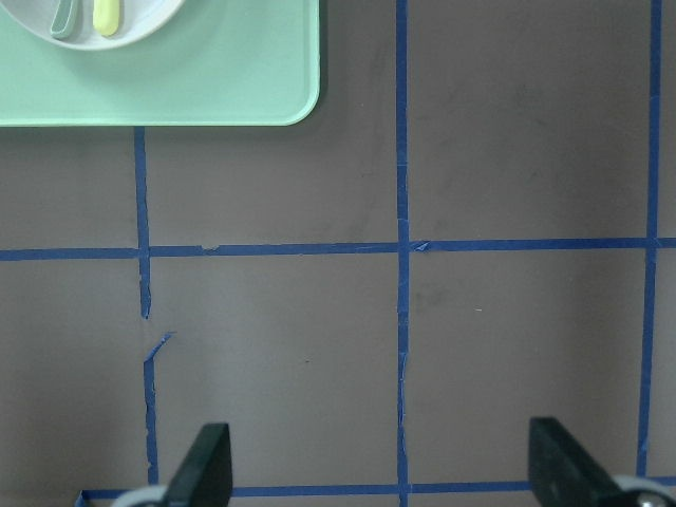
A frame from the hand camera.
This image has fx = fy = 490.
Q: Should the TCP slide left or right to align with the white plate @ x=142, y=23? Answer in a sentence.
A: For alignment with the white plate @ x=142, y=23, the direction of travel is left.
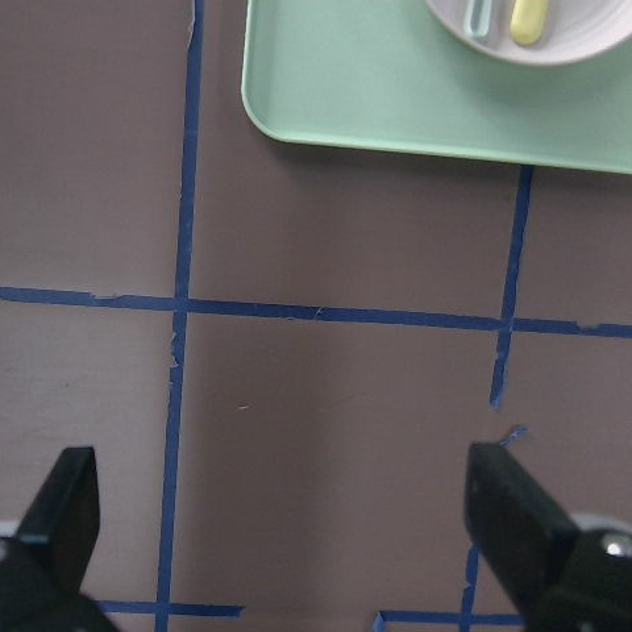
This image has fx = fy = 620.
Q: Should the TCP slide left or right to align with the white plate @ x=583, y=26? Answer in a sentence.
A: For alignment with the white plate @ x=583, y=26, the direction of travel is right.
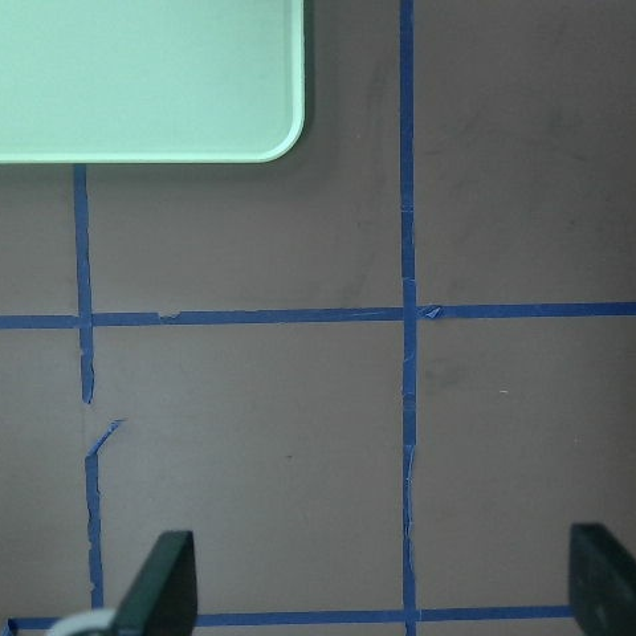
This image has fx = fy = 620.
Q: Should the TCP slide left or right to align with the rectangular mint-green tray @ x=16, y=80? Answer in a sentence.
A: For alignment with the rectangular mint-green tray @ x=16, y=80, the direction of travel is left.
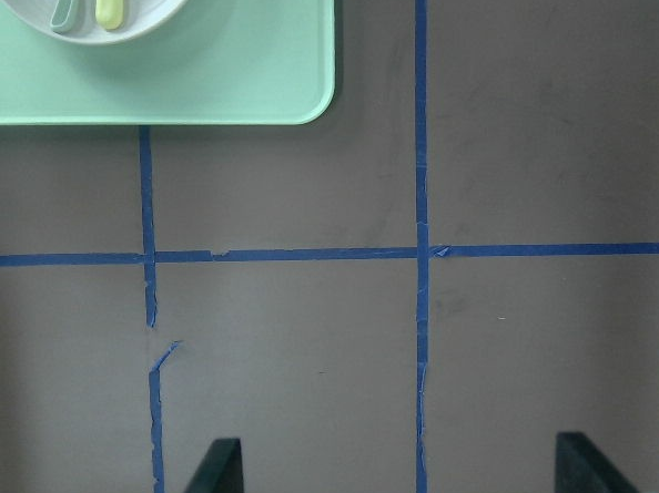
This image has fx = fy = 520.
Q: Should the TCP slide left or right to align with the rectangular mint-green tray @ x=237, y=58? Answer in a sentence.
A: For alignment with the rectangular mint-green tray @ x=237, y=58, the direction of travel is left.
